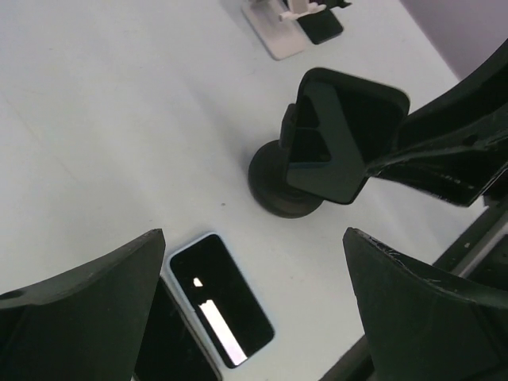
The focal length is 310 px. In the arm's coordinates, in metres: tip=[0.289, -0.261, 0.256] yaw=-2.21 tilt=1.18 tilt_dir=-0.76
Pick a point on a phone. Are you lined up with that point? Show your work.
Phone: at (203, 271)
Going straight down, the gripper lands at: (200, 261)
Error right in the picture: about 0.004 m
Error up in the picture: about -0.012 m
Picture right, in the arm's axes = (cos(yaw), sin(yaw)) = (cos(-2.21), sin(-2.21)) = (-0.597, -0.803)
Picture up, in the arm's axes = (-sin(yaw), cos(yaw)) = (0.803, -0.597)
Move = error right * picture right + error up * picture up = 0.004 * (-0.597, -0.803) + (-0.012) * (0.803, -0.597) = (-0.012, 0.004) m
Target = tip + move = (0.289, -0.261) + (-0.012, 0.004) = (0.277, -0.257) m
Length of the move = sqrt((-0.012)^2 + 0.004^2) = 0.013 m
Lined up (within 0.02 m)? 0.013 < 0.02, so yes
